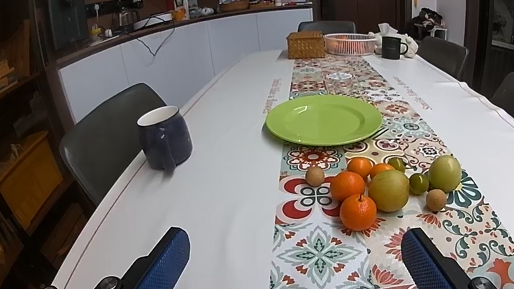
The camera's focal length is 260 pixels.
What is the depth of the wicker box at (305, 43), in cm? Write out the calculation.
True size ≈ 15.4 cm
Edge pixels: (287, 45), (324, 43)
Size in pixels = √((324 − 287)² + (45 − 43)²) = 37 px
Distance = focal length × true size / size in pixels = 260 × 15.4 / 37 = 108.2 cm
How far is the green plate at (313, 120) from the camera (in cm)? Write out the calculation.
True size ≈ 21.7 cm
Edge pixels: (266, 120), (381, 120)
Size in pixels = 381 − 266 = 115 px
Distance = focal length × true size / size in pixels = 260 × 21.7 / 115 = 49.1 cm
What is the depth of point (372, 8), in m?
2.198
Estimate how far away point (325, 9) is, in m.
2.235
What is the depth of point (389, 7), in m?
2.173
